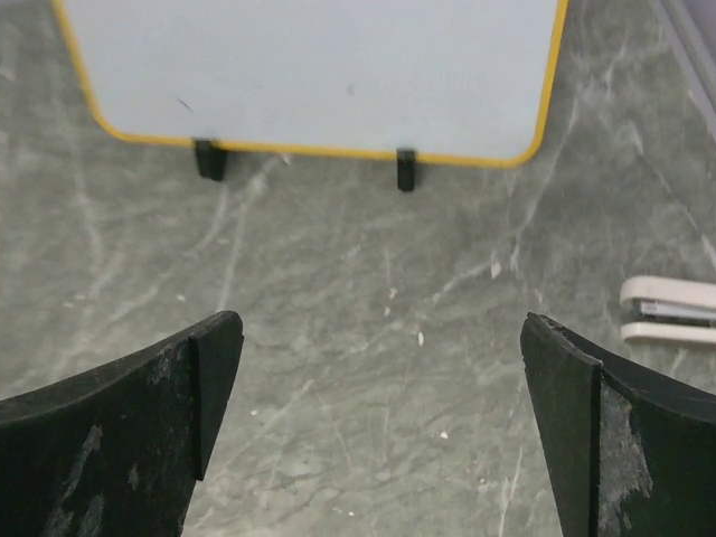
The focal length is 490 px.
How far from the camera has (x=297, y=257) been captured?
0.383 metres

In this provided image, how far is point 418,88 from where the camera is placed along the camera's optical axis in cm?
33.4

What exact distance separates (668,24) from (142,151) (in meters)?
0.474

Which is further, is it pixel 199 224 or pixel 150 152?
pixel 150 152

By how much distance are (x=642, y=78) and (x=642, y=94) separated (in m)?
0.016

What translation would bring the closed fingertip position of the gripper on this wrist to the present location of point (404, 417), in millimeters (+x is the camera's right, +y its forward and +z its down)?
(25, 183, 85)

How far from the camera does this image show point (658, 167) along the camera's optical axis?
36.0 cm

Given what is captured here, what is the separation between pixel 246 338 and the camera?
0.369 meters

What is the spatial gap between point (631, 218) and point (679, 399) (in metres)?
0.323

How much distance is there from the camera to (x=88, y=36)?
36.5 cm

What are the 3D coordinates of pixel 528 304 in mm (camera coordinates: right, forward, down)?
(124, 342, 26)

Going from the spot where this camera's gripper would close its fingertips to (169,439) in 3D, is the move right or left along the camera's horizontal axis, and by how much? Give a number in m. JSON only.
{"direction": "left", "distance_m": 0.047}

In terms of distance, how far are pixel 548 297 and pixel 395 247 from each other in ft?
0.391

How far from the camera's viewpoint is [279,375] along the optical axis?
0.356 meters

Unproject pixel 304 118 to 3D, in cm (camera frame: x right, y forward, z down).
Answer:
(-3.9, 36.4, -11.2)

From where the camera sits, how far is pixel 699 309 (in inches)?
11.84

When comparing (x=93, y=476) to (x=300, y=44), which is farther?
(x=300, y=44)

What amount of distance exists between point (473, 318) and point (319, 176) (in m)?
0.170

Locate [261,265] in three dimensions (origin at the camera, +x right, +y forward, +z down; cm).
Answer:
(-7.5, 38.6, -0.2)

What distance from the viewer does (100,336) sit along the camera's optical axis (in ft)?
1.277

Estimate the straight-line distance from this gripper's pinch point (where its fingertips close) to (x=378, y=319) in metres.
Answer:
0.209

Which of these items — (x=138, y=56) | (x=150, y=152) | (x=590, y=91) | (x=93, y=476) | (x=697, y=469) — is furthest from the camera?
(x=150, y=152)

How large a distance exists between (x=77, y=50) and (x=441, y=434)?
0.383 meters

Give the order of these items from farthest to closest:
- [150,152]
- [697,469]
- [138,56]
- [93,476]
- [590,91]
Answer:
[150,152], [590,91], [138,56], [93,476], [697,469]

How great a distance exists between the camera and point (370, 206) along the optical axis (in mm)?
387

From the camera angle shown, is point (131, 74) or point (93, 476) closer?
point (93, 476)

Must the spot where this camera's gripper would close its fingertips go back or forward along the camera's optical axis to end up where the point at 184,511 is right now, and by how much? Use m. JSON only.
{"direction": "back", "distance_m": 0.036}
